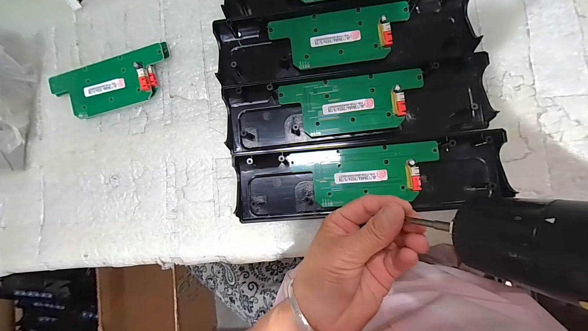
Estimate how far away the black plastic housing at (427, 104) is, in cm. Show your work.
Opposite edges: (227, 127), (485, 91)
True size ≈ 25.8 cm
Size in the image = sqrt((485 - 227)^2 + (127 - 91)^2) = 260 px
Focal length ≈ 260 px
Depth = focal length * true size / size in the image = 260 * 25.8 / 260 = 25.8 cm
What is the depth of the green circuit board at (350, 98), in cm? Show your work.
Opposite edges: (279, 103), (423, 85)
True size ≈ 14.0 cm
Size in the image = sqrt((423 - 279)^2 + (103 - 85)^2) = 145 px
Depth = focal length * true size / size in the image = 260 * 14.0 / 145 = 25.1 cm
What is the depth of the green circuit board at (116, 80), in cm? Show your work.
Opposite edges: (51, 92), (169, 54)
True size ≈ 13.4 cm
Size in the image = sqrt((169 - 51)^2 + (92 - 54)^2) = 124 px
Depth = focal length * true size / size in the image = 260 * 13.4 / 124 = 28.1 cm
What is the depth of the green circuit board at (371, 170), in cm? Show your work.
Opposite edges: (289, 169), (439, 156)
True size ≈ 14.3 cm
Size in the image = sqrt((439 - 289)^2 + (169 - 156)^2) = 151 px
Depth = focal length * true size / size in the image = 260 * 14.3 / 151 = 24.6 cm
